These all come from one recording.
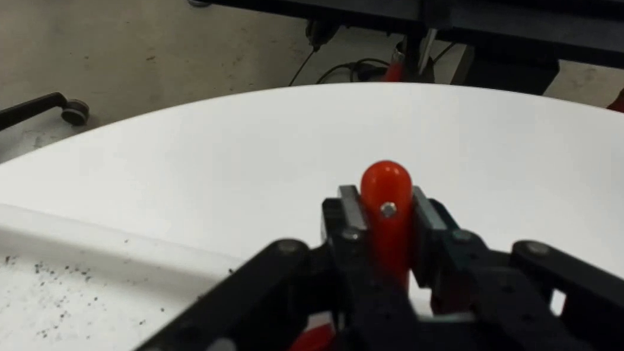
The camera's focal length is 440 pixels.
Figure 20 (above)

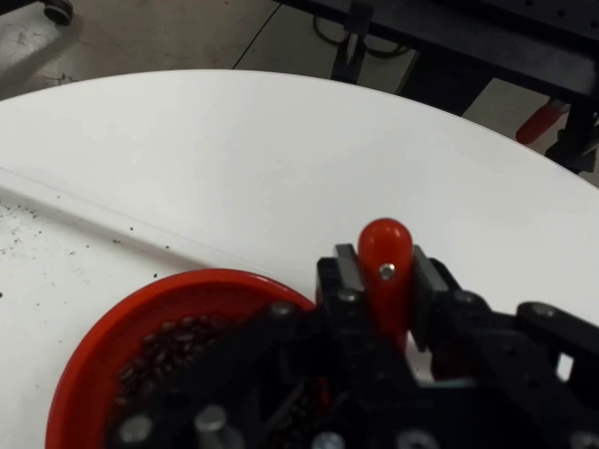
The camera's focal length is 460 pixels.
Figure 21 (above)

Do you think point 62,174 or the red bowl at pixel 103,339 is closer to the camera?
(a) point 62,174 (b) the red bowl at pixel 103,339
(b)
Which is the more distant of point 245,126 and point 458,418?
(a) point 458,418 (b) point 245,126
(b)
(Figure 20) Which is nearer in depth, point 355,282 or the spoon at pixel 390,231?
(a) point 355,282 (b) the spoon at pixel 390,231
(a)
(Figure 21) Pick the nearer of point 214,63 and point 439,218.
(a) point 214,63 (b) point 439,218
(b)
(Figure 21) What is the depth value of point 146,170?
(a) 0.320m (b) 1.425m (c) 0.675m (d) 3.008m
(a)
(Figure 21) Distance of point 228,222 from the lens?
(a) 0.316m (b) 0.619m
(a)
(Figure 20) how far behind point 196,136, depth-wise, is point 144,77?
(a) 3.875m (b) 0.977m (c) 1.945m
(b)
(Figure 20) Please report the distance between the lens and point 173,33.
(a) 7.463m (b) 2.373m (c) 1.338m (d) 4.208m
(c)
